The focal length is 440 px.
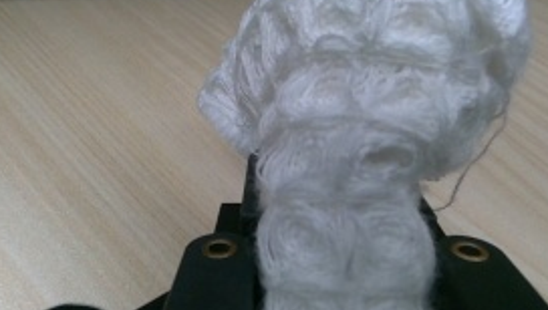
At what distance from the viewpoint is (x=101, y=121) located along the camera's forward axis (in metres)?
0.161

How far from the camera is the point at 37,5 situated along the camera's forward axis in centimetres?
18.3

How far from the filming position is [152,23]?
0.608ft

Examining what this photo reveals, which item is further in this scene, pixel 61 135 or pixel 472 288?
pixel 61 135

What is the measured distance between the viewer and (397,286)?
6.6 centimetres

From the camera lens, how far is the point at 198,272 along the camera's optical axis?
2.73 inches

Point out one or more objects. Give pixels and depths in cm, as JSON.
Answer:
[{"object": "white knitted cloth", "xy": [357, 156], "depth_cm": 6.9}]

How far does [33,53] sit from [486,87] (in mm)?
166

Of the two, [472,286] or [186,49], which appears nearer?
[472,286]

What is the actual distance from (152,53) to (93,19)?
0.031 m

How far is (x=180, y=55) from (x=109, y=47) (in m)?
0.029

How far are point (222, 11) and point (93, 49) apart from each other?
0.187 feet

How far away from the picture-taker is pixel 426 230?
0.232ft

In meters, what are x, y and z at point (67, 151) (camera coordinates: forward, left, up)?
(0.153, 0.072, 0.001)

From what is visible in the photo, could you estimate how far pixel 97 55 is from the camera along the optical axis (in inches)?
6.86

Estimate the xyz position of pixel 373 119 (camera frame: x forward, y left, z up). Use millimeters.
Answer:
(69, -16, 6)

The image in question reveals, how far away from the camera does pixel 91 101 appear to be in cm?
16.4

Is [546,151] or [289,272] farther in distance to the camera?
[546,151]
